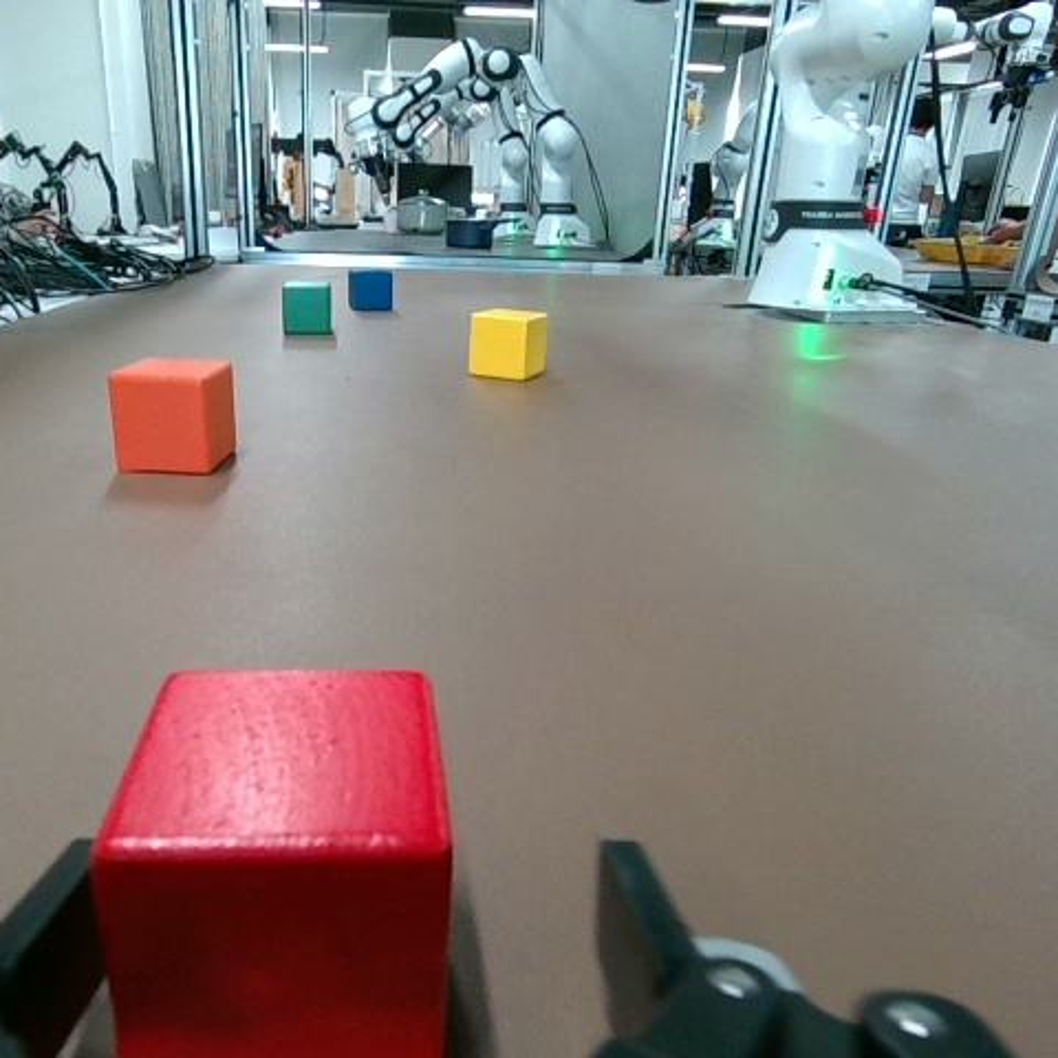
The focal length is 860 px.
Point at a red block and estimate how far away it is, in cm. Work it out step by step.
Location: (270, 854)
Opposite edges: (93, 865), (450, 865)
Size in the image = 450 - 93 = 357 px
True size ~ 4.7 cm
Distance = focal length * true size / size in the image = 860 * 4.7 / 357 = 11.3 cm
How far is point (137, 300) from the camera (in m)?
1.16
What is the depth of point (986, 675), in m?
0.26
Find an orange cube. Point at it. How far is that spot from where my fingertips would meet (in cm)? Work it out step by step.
Where the fingertips would meet: pixel (358, 861), depth ~ 16.4 cm
Orange cube: pixel (173, 406), depth ~ 42.1 cm
Ahead = object depth - fingertip depth = 42.1 - 16.4 = 25.7 cm
Right of the fingertips ~ -10.8 cm
Down from the fingertips ~ -12.7 cm
Distance = sqrt(ahead**2 + right**2 + down**2) = sqrt(25.7**2 + (-10.8)**2 + (-12.7)**2) = 30.6 cm
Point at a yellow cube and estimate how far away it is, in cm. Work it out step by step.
Location: (505, 336)
Opposite edges: (470, 344), (545, 344)
Size in the image = 545 - 470 = 75 px
True size ~ 6.1 cm
Distance = focal length * true size / size in the image = 860 * 6.1 / 75 = 69.9 cm
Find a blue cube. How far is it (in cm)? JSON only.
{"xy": [369, 285], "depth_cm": 111.7}
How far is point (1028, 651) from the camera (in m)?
0.27
